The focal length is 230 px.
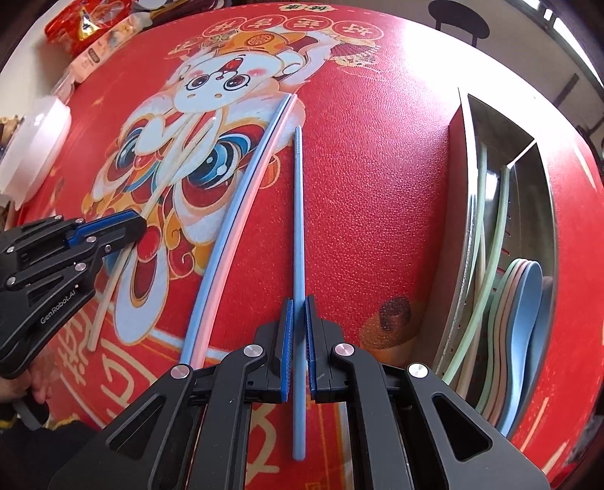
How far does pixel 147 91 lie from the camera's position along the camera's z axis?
201 millimetres

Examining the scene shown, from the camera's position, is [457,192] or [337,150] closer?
[457,192]

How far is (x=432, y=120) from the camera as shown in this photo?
155 millimetres

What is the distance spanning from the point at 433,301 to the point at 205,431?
0.409 feet

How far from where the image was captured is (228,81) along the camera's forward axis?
18.4cm

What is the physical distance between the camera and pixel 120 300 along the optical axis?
0.14 metres

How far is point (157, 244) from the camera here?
0.477 ft

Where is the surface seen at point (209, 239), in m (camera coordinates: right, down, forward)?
(-0.057, -0.007, 0.143)

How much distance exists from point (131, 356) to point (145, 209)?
4.50 inches

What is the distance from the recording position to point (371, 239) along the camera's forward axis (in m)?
0.14

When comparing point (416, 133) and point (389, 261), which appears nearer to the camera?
point (389, 261)

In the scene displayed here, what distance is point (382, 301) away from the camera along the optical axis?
4.95 inches

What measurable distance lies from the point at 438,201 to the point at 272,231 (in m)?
0.11

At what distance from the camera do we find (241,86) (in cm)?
17.9

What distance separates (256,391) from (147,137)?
0.23 meters

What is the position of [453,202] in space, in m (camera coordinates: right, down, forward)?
(0.099, -0.030, 0.122)

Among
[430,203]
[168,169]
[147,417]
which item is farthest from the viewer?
[168,169]
